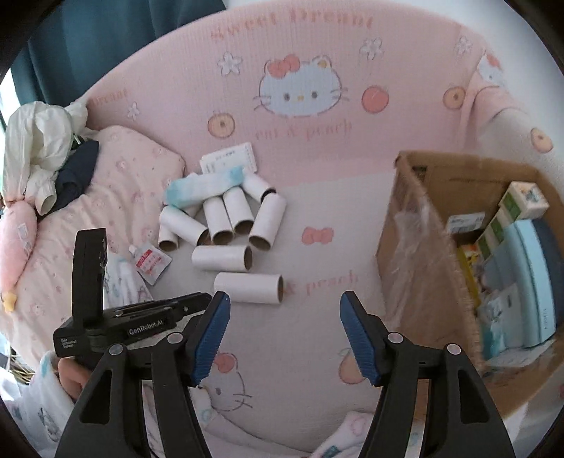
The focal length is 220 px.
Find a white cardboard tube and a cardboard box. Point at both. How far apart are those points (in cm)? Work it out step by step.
White cardboard tube: at (255, 288), depth ≈ 30.2 cm
Cardboard box: at (435, 186), depth ≈ 21.7 cm
Difference across the image ≈ 26.7 cm
Depth difference = 30.2 - 21.7 = 8.5 cm
Total distance = √(difference across the image² + depth difference²) = √(26.7² + 8.5²) = 28.0 cm
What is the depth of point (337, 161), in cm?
48.1
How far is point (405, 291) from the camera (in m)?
0.201
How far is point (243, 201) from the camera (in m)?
0.417
